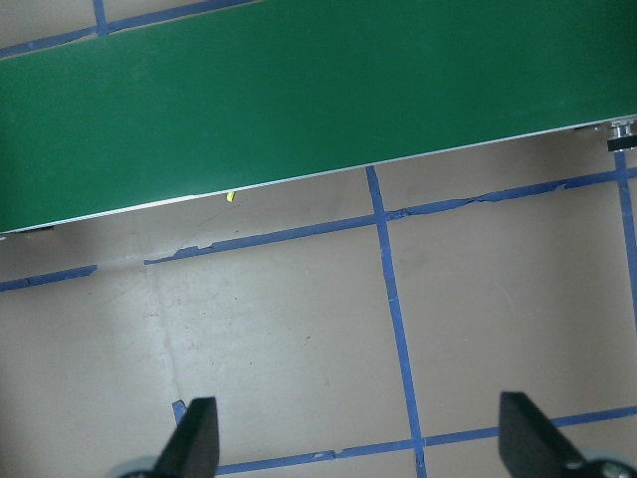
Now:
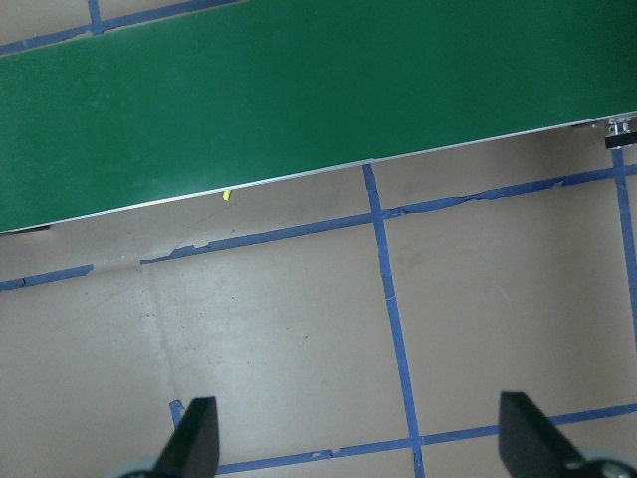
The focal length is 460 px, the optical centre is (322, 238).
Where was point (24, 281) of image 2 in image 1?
[28, 281]
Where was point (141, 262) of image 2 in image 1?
[145, 262]
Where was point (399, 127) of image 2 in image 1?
[403, 129]
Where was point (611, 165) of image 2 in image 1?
[614, 168]
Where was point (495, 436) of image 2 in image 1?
[496, 437]
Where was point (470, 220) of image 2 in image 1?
[472, 222]
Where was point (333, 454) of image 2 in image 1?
[336, 455]
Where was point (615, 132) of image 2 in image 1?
[618, 135]
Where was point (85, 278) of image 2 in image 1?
[89, 278]
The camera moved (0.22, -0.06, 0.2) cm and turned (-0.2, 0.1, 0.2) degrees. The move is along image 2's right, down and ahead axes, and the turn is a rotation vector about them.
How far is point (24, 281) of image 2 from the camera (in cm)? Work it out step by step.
Same point in image 1: (28, 281)
Lens distortion: small
Corrected for the turn = (28, 281) rotated by (0.2, -0.1, -0.2) degrees = (27, 280)
Shift in x = 27 - 24 = 3 px, too small to triangulate
Depth: about 49.6 cm
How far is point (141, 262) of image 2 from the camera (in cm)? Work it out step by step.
Same point in image 1: (145, 262)
Lens distortion: small
Corrected for the turn = (145, 262) rotated by (0.2, -0.1, -0.2) degrees = (144, 261)
Shift in x = 144 - 141 = 3 px, too small to triangulate
Depth: about 48.7 cm
